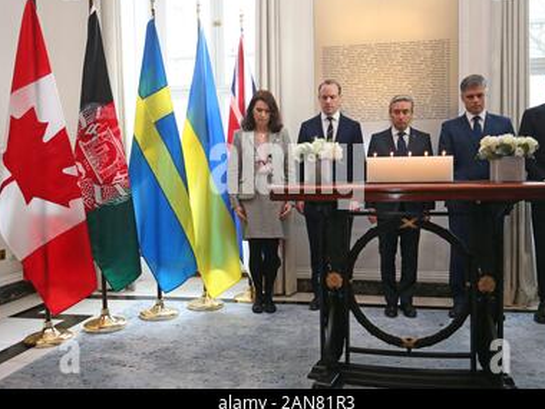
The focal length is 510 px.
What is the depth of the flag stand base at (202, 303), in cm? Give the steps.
Endpoints: (187, 303), (223, 303)
Physical size ≈ 26.2 cm
Apparent size = 223 − 187 = 36 px
Depth = focal length × physical size ÷ apparent size = 510 × 26.2 ÷ 36 = 371.2 cm
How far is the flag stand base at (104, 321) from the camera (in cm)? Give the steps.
Endpoints: (83, 325), (126, 322)
Physical size ≈ 26.8 cm
Apparent size = √((126 − 83)² + (325 − 322)²) = 43 px
Depth = focal length × physical size ÷ apparent size = 510 × 26.8 ÷ 43 = 317.9 cm
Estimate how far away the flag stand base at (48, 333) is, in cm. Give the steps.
Endpoints: (23, 342), (73, 334)
Physical size ≈ 29.3 cm
Apparent size = √((73 − 23)² + (342 − 334)²) = 51 px
Depth = focal length × physical size ÷ apparent size = 510 × 29.3 ÷ 51 = 293.0 cm
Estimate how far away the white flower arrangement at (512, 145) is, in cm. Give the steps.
Endpoints: (478, 148), (538, 145)
Physical size ≈ 24.7 cm
Apparent size = √((538 − 478)² + (148 − 145)²) = 60 px
Depth = focal length × physical size ÷ apparent size = 510 × 24.7 ÷ 60 = 209.9 cm
